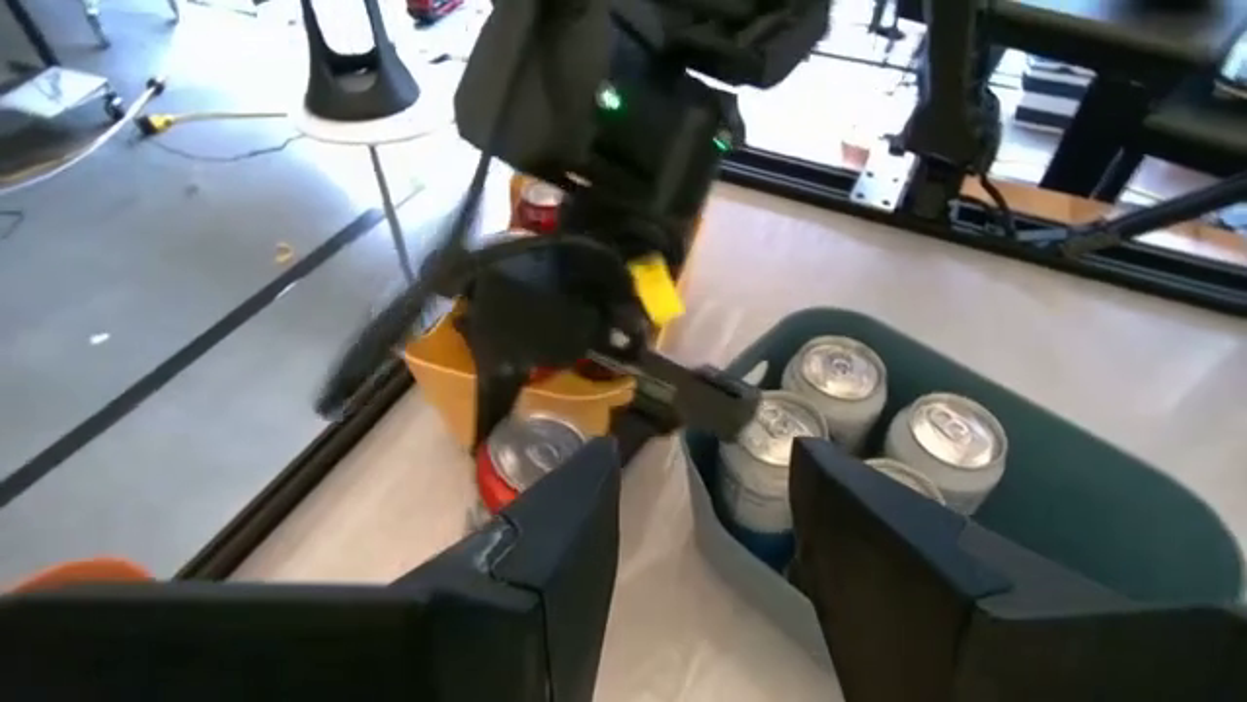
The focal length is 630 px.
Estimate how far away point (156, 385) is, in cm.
171.9
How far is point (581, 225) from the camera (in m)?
0.282
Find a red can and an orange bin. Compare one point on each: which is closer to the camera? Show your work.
Red can: pixel (530, 445), depth: about 34.0 cm
Orange bin: pixel (573, 398), depth: about 38.7 cm
Comparison: 34.0 < 38.7
Closer to the camera: red can
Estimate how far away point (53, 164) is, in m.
2.492
